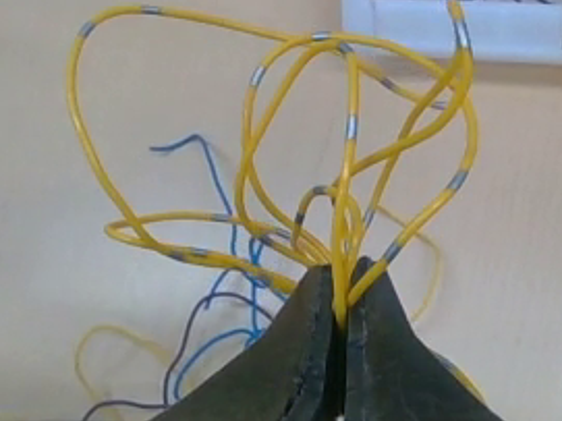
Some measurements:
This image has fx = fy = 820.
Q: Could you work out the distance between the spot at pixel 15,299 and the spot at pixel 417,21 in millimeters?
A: Approximately 242 millimeters
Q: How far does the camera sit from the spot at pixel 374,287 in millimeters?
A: Approximately 129 millimeters
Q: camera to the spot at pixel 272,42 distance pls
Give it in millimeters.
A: Approximately 437 millimeters
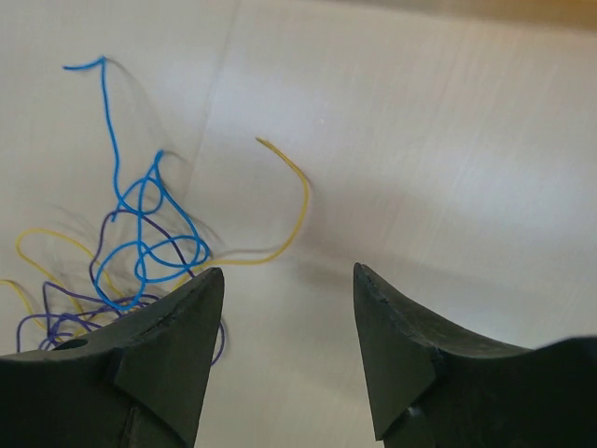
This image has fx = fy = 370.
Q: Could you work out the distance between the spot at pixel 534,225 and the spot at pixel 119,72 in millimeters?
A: Approximately 236 millimeters
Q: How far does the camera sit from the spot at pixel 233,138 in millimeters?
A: Approximately 201 millimeters
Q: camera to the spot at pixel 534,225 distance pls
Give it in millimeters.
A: Approximately 181 millimeters
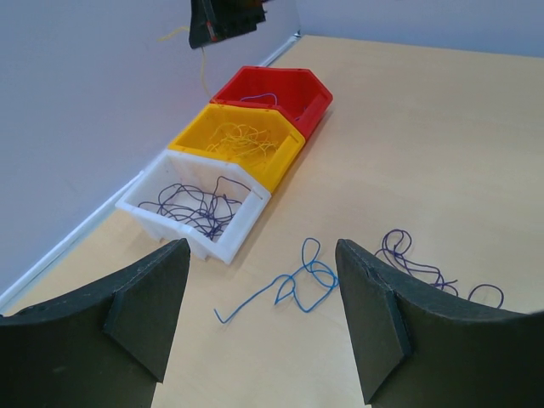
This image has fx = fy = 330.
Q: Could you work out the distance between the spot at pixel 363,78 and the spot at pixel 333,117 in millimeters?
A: Approximately 131 millimeters
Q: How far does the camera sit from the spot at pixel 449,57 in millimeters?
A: Approximately 646 millimeters
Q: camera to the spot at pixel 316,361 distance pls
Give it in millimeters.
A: Approximately 355 millimeters
